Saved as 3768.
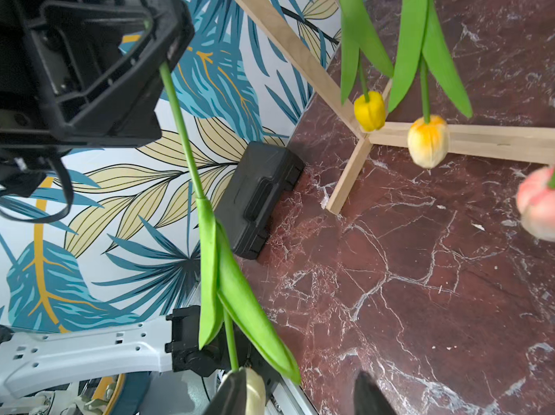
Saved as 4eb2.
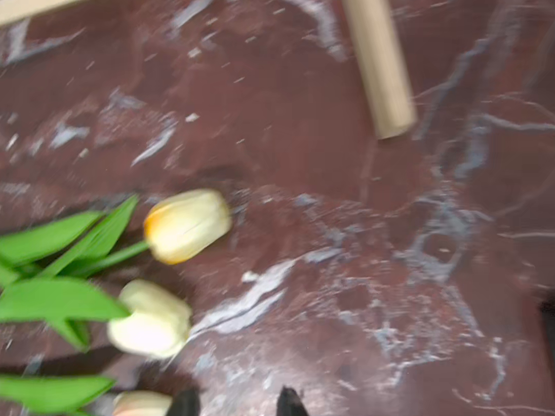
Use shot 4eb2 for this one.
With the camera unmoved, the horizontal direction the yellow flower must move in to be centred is right.
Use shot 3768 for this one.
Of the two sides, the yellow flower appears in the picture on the right.
